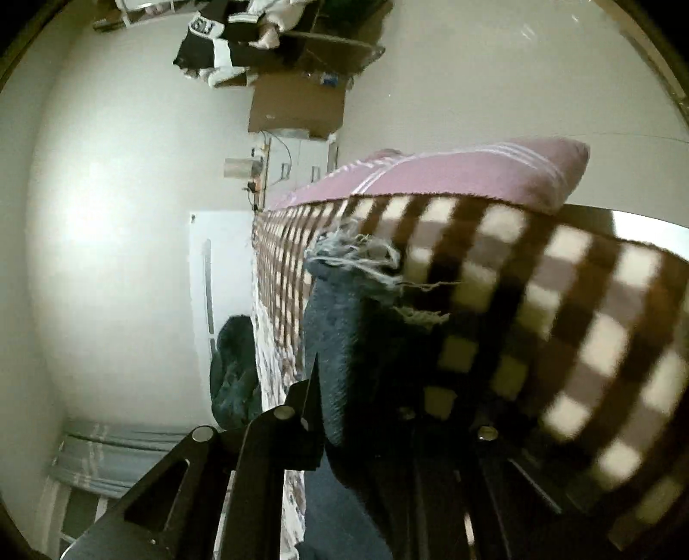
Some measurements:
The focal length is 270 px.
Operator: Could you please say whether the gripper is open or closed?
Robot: Partly open, with fabric between the jaws
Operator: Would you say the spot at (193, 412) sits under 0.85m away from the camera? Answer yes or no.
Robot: no
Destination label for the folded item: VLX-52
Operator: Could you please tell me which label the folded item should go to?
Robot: The folded item should go to VLX-52.
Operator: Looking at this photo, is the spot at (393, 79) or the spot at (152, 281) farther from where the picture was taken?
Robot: the spot at (152, 281)
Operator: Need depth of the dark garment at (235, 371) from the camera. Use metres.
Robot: 1.40m
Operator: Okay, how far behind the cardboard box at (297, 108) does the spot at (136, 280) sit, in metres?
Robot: 0.21m
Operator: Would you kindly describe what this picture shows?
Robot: A sideways view of a bedroom shows a black gripper at a dark blue-grey fabric item with a frayed edge, on a bed with a brown and cream checkered blanket and a pink pillow.
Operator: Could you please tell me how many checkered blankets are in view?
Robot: One
